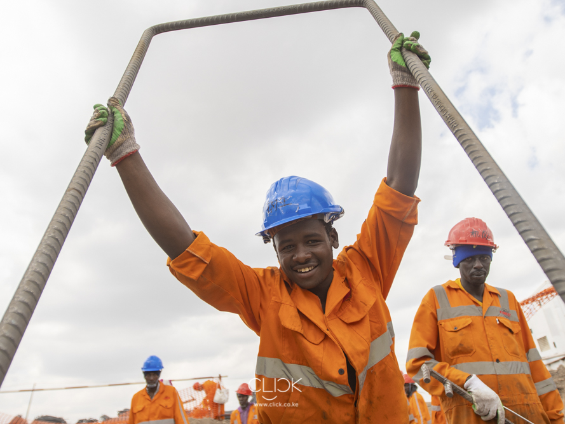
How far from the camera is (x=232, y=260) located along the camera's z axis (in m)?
1.95

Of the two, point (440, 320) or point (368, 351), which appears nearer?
point (368, 351)

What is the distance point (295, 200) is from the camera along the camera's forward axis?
2.18 metres

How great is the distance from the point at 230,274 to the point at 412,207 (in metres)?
1.05

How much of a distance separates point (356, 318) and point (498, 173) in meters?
1.00

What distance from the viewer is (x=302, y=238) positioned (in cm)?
212

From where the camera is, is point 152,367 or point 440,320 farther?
point 152,367

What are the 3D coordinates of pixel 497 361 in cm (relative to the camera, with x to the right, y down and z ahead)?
(178, 124, 322)

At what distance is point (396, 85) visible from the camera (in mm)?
2190

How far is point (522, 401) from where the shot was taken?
3098 millimetres

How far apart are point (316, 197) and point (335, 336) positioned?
2.57 feet

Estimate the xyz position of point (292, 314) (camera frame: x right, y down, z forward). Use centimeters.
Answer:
(5, 52, 195)

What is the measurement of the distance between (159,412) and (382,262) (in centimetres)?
513

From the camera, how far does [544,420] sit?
3.11m

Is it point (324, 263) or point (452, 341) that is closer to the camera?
point (324, 263)

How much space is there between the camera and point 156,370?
6722 millimetres

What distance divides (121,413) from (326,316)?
450 inches

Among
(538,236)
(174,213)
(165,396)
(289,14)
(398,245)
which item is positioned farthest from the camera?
(165,396)

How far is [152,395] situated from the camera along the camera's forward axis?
20.4 ft

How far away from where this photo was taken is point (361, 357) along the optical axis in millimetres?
1838

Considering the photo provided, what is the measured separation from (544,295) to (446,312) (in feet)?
68.3

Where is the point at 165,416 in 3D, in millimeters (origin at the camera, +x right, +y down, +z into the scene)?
(-1773, 3092, 5800)

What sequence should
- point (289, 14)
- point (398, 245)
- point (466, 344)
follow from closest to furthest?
1. point (398, 245)
2. point (289, 14)
3. point (466, 344)
